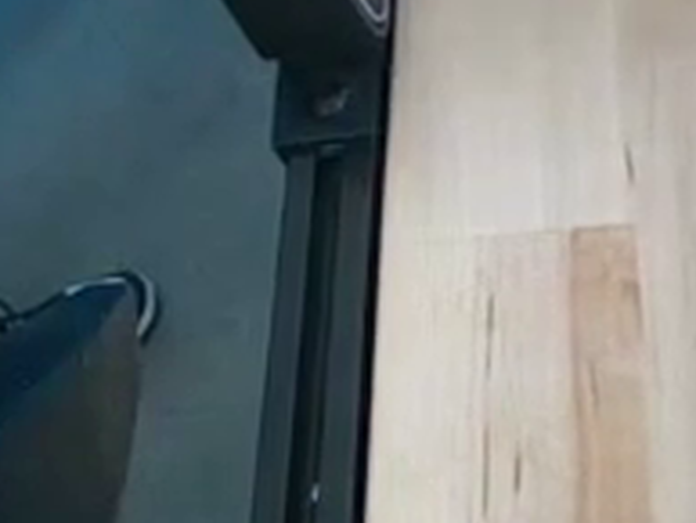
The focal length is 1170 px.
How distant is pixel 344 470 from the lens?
0.723 ft

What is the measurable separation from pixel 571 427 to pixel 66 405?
138mm

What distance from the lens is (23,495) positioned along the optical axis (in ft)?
0.265

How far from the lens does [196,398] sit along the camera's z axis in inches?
48.18

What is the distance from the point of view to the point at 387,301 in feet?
0.766

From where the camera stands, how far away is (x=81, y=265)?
1354 millimetres

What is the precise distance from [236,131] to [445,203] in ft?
3.751

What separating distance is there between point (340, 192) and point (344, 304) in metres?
0.026

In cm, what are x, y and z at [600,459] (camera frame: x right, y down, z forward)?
(4.4, 3.4, 20.5)

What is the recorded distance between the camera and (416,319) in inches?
9.02

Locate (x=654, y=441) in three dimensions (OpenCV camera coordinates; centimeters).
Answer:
(5.3, 3.1, 20.4)

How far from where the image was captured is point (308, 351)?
0.767ft

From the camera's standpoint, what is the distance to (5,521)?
3.06 inches

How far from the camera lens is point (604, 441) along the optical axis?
0.678ft

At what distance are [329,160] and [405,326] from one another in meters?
0.043

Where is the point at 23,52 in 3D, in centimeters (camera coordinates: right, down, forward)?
(-43.4, -28.1, 155.4)

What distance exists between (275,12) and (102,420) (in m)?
0.157
